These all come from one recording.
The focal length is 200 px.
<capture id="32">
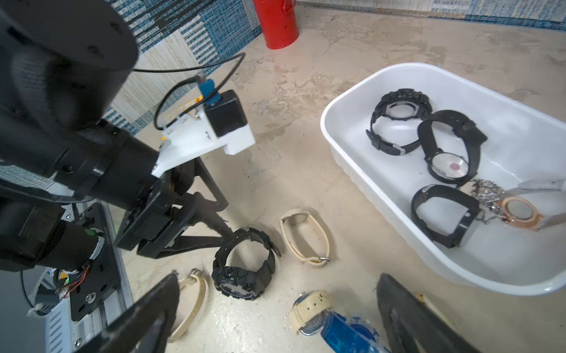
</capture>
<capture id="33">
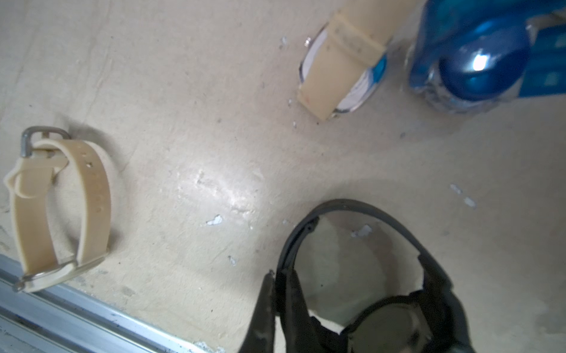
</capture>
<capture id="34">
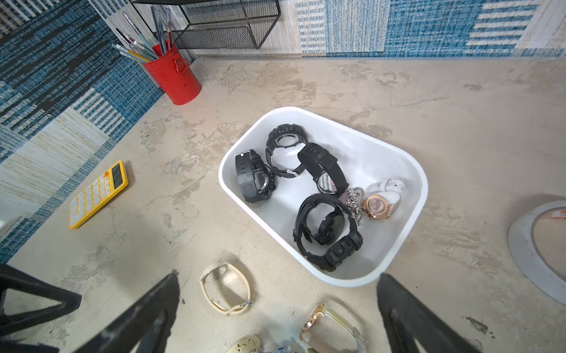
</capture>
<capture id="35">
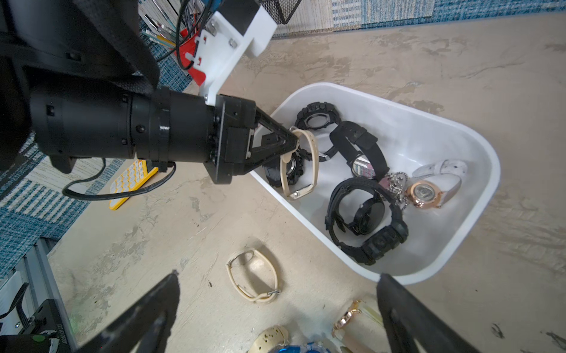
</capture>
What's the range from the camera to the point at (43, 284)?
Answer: The point at (43, 284) sits 40.4 centimetres from the camera.
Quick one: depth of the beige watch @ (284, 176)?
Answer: The beige watch @ (284, 176) appears at a camera distance of 26.2 centimetres.
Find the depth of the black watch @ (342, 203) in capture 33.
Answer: The z-distance from the camera to the black watch @ (342, 203) in capture 33 is 10.6 centimetres.
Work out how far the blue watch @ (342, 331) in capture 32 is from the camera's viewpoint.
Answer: From the lens, the blue watch @ (342, 331) in capture 32 is about 15.3 centimetres away.
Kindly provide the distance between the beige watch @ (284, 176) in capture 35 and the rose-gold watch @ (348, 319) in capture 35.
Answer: The 3D distance between the beige watch @ (284, 176) in capture 35 and the rose-gold watch @ (348, 319) in capture 35 comes to 15.8 centimetres.
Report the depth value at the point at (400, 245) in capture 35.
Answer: The z-distance from the camera to the point at (400, 245) in capture 35 is 22.2 centimetres.
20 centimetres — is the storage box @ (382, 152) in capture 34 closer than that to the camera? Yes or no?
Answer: no
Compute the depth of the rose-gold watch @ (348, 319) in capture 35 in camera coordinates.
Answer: The rose-gold watch @ (348, 319) in capture 35 has a depth from the camera of 20.2 centimetres.
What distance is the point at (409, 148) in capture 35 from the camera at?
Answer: Seen from the camera, the point at (409, 148) in capture 35 lies at a depth of 25.4 centimetres.
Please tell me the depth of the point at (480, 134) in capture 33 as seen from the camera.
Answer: The point at (480, 134) in capture 33 sits 9.6 centimetres from the camera.
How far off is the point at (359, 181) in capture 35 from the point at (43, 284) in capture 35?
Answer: The distance separating the point at (43, 284) in capture 35 and the point at (359, 181) in capture 35 is roughly 63.9 centimetres.
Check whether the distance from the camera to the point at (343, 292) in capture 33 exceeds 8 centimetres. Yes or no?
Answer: yes
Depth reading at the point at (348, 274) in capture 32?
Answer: The z-distance from the camera to the point at (348, 274) in capture 32 is 23.0 centimetres.
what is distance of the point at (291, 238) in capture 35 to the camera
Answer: The distance from the camera to the point at (291, 238) in capture 35 is 27.2 centimetres.
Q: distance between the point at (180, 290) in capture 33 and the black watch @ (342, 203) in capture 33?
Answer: The black watch @ (342, 203) in capture 33 lies at a distance from the point at (180, 290) in capture 33 of about 11.2 centimetres.
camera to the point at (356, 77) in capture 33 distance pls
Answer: The distance from the camera to the point at (356, 77) in capture 33 is 6.3 centimetres.
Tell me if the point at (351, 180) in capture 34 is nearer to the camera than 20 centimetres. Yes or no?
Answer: no
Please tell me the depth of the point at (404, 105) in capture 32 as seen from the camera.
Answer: The camera depth at the point at (404, 105) in capture 32 is 30.0 centimetres.
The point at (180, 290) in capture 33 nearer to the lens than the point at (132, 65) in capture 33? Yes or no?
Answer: no
